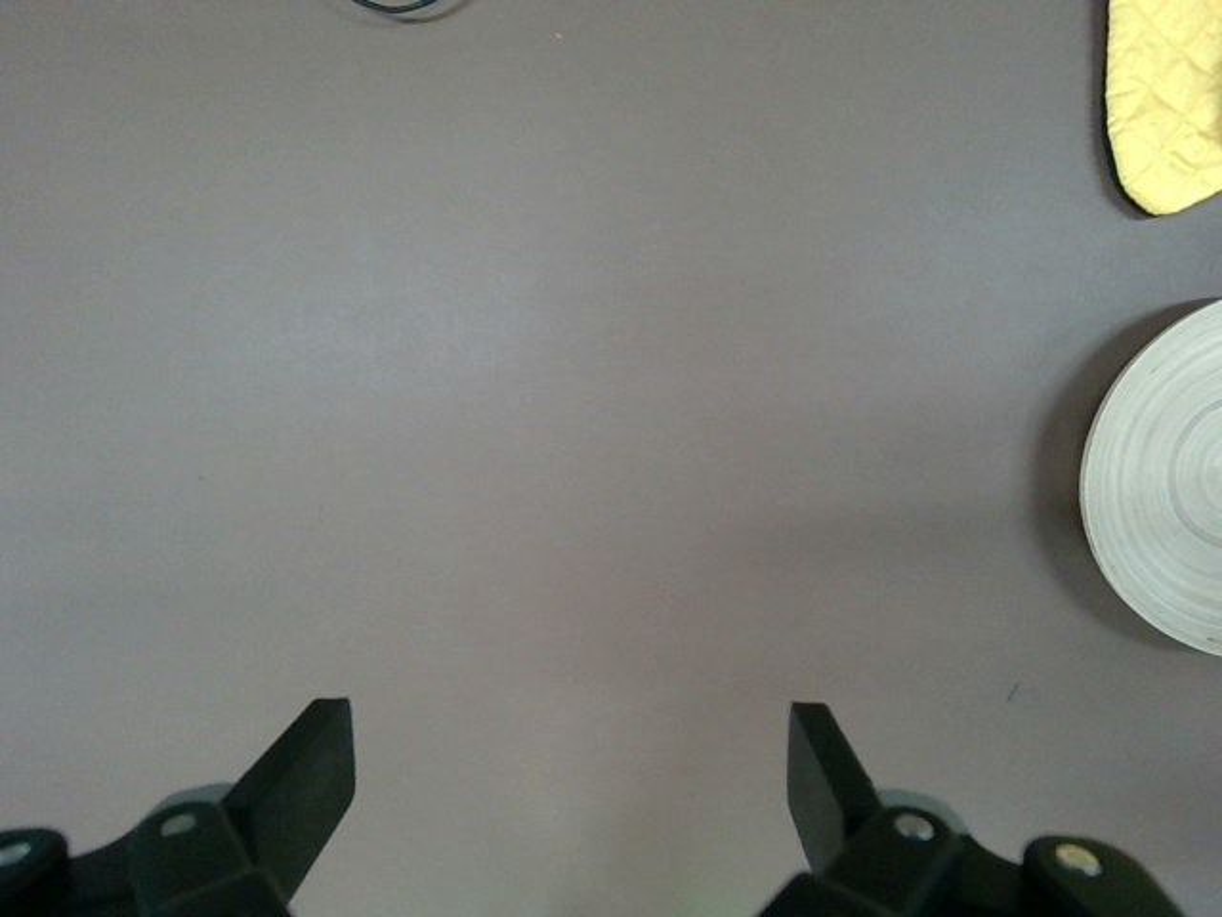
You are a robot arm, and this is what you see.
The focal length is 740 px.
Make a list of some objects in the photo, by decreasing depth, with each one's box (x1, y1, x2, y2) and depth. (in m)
white round trivet: [1081, 300, 1222, 655], 0.602 m
yellow quilted oven mitt: [1106, 0, 1222, 214], 0.568 m

